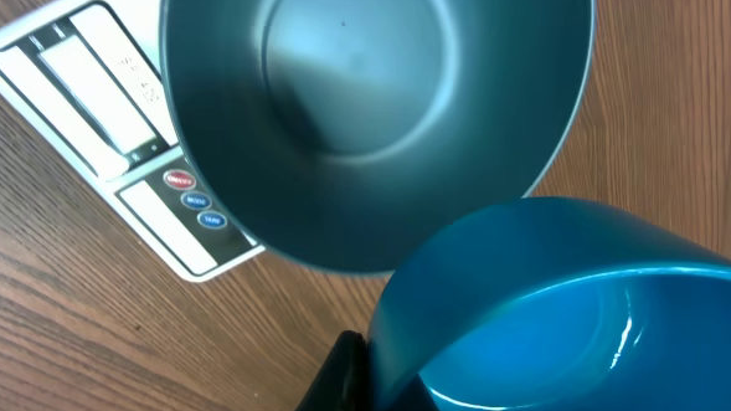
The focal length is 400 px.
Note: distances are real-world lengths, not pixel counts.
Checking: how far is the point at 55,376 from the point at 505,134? 30.7 cm.
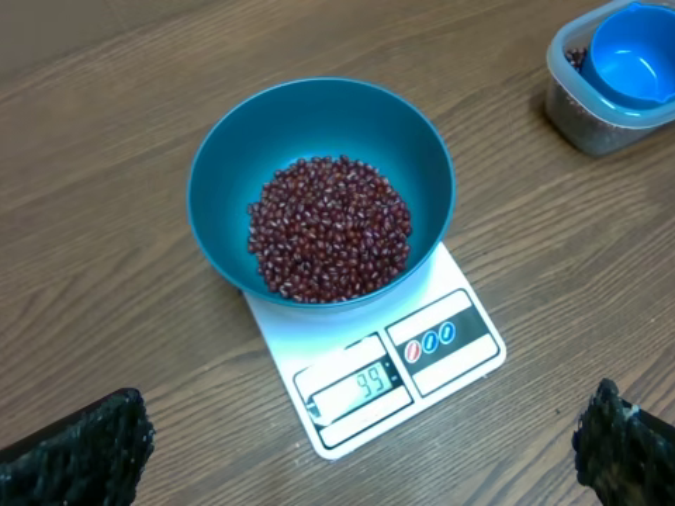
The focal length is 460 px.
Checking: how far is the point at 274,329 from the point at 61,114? 32.1 cm.
